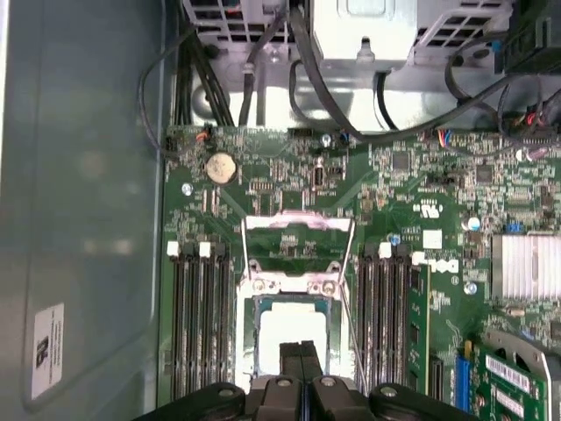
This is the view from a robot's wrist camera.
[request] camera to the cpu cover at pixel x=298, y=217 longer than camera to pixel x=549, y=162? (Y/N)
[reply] N.
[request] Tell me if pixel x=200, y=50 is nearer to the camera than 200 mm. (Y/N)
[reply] N.
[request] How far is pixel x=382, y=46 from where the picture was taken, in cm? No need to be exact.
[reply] The depth is 16 cm.
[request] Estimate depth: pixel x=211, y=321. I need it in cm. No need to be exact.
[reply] I'd say 23 cm.
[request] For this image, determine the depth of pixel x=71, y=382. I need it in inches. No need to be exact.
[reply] Roughly 6 in.
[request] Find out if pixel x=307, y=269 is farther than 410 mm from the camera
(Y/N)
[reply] N.
